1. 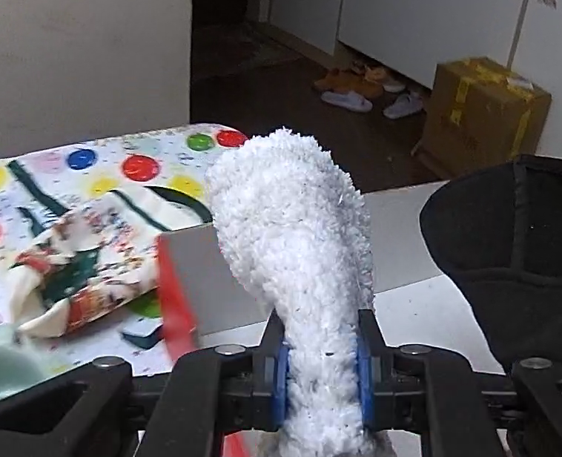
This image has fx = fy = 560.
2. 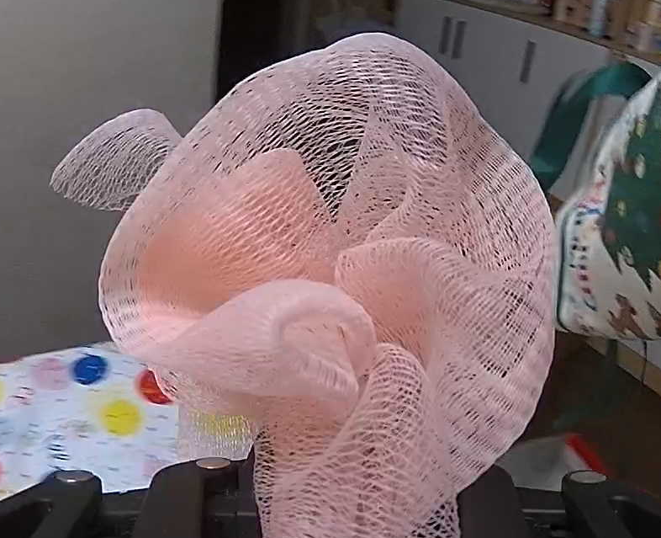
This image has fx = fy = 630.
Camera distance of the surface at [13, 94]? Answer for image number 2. 100 cm
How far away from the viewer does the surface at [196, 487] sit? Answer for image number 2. 9 cm
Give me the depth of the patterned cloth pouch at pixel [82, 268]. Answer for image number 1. 45 cm
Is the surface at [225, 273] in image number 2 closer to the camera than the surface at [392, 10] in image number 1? yes
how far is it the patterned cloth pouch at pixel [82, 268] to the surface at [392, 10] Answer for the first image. 212 cm
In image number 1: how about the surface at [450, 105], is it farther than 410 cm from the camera no
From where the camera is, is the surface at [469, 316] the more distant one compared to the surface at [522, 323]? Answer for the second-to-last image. yes
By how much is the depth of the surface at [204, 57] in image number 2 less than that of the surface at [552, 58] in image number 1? 46 cm
